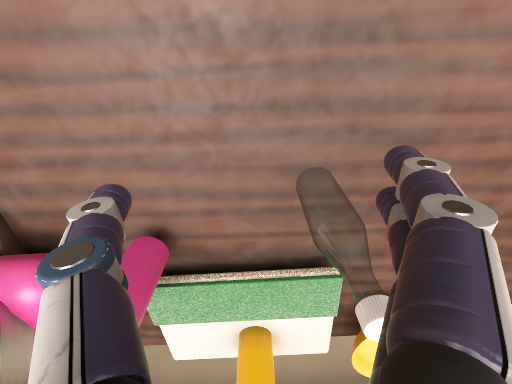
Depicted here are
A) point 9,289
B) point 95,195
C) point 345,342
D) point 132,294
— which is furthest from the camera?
point 345,342

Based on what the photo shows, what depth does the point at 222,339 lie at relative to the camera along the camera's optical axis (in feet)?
1.553

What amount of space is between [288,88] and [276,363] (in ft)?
3.806

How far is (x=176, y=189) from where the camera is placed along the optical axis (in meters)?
0.360

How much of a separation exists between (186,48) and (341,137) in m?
0.219

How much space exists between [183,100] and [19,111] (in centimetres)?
20.8

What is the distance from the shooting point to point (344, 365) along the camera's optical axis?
1.030 m

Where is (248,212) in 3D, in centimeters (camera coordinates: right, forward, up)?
(-1.2, 38.2, -3.2)

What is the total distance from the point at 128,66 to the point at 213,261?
319 millimetres

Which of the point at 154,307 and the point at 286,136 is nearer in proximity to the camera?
the point at 286,136

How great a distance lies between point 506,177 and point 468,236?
0.439 metres

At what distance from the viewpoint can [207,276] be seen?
1.313 ft

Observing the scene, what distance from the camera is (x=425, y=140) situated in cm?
32.7

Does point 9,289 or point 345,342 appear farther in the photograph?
point 345,342

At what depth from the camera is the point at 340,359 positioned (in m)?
1.051

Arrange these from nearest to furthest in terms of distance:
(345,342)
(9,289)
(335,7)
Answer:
(335,7) → (9,289) → (345,342)

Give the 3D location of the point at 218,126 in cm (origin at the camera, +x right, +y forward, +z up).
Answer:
(-4.9, 31.5, 8.6)

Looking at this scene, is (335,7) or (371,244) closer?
(335,7)

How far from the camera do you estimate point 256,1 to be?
252mm

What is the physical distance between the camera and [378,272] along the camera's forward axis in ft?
1.479

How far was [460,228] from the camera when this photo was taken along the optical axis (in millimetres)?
60

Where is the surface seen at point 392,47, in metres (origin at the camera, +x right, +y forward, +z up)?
(0.155, 0.274, 0.164)

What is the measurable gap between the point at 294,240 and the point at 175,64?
12.17 inches
